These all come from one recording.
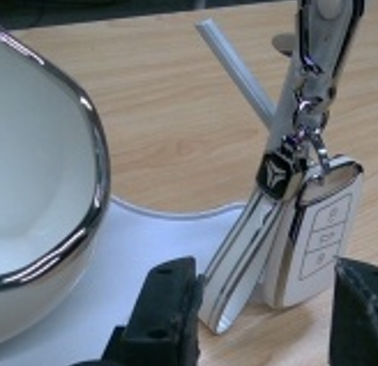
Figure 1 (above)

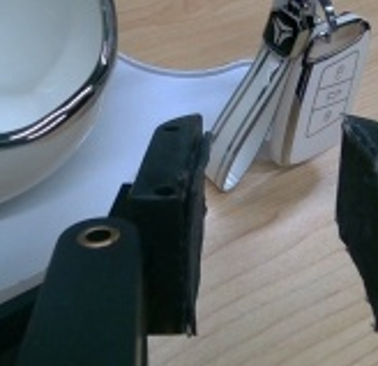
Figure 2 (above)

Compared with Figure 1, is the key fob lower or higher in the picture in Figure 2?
Higher.
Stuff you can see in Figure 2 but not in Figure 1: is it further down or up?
Down.
